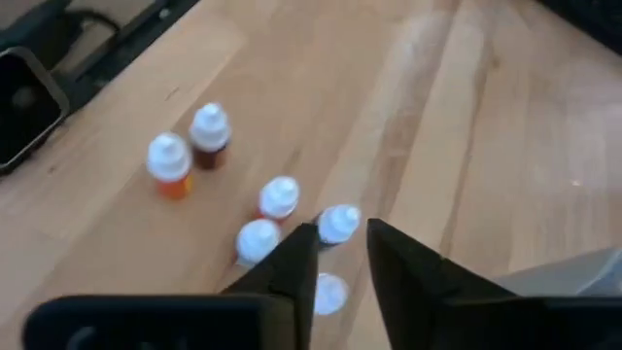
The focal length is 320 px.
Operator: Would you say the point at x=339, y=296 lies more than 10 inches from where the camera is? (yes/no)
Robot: No
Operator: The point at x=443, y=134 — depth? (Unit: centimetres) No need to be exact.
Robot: About 24 centimetres from the camera.
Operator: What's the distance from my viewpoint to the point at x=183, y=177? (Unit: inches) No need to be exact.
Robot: That's 6 inches.
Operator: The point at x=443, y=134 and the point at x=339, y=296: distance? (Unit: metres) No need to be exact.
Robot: I'd say 0.17 metres.
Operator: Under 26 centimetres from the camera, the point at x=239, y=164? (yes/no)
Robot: Yes
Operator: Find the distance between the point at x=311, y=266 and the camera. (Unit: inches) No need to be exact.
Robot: About 3 inches.
